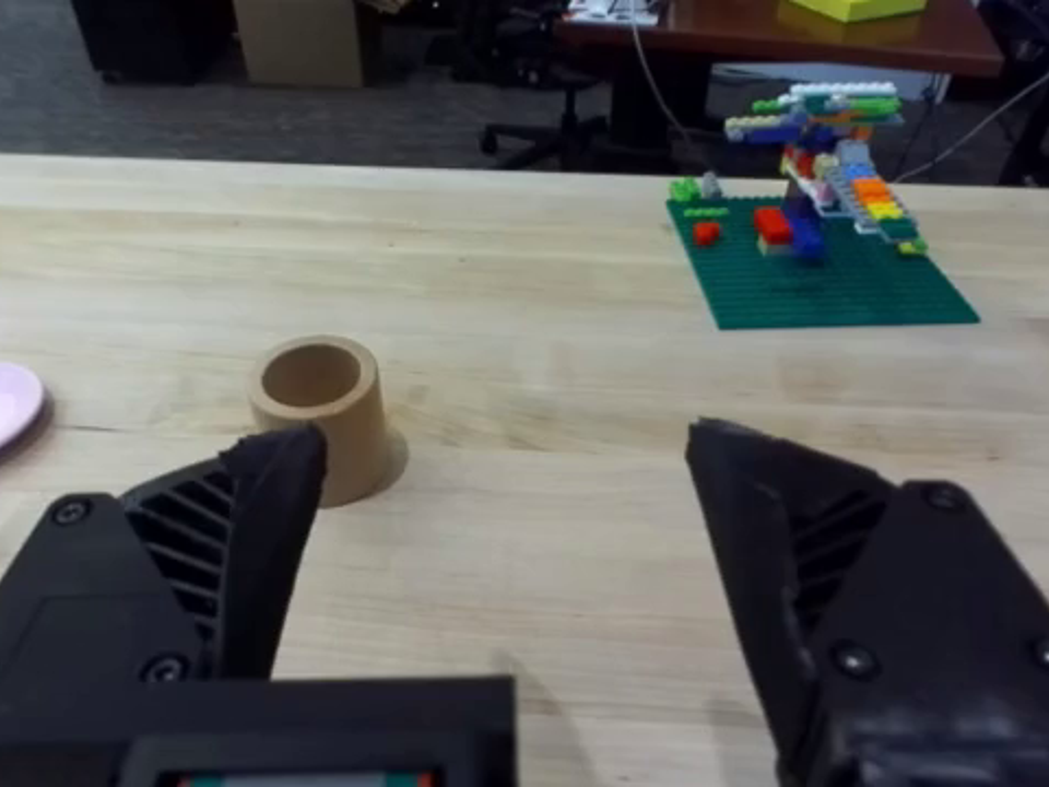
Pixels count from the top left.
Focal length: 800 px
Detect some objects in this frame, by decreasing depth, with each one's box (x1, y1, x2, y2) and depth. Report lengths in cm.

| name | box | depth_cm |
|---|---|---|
| cardboard box | [234, 0, 380, 87] | 262.7 |
| brown wooden desk | [557, 0, 1003, 149] | 135.8 |
| green lego baseplate | [667, 197, 979, 330] | 51.4 |
| colorful lego model | [723, 83, 927, 262] | 50.3 |
| brown wooden cup | [249, 334, 389, 507] | 38.0 |

